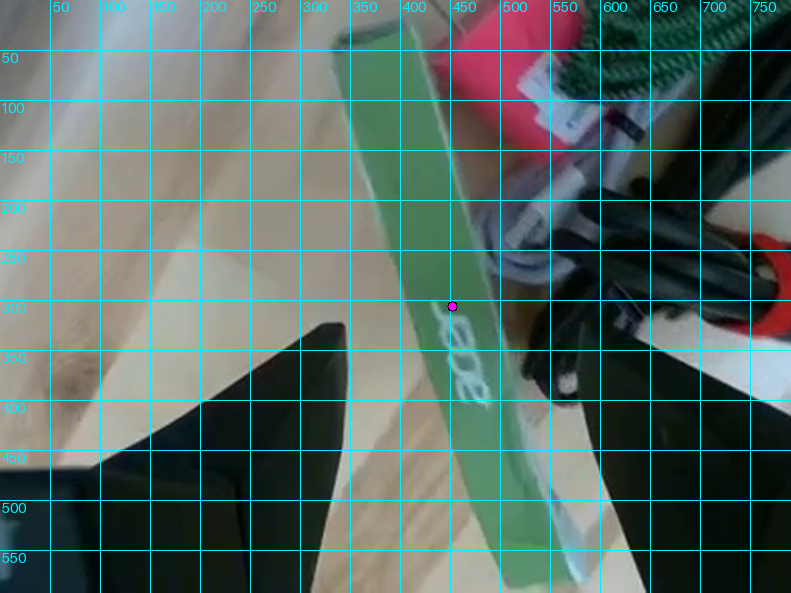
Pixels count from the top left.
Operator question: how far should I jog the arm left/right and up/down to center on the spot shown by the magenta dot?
0.3 cm to the left and 0.5 cm up
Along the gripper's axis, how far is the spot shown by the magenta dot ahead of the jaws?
0.8 cm
